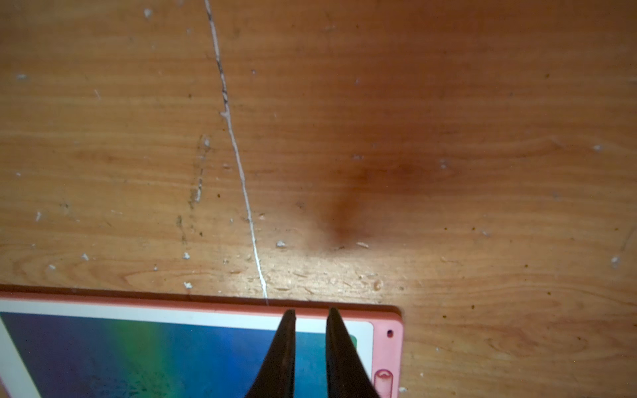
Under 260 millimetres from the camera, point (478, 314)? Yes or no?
Yes
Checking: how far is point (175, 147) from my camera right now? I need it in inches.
Maybe 4.3 inches.
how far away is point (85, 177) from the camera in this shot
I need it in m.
Looks like 0.118 metres.
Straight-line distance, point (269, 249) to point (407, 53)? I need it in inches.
It's about 4.1 inches.
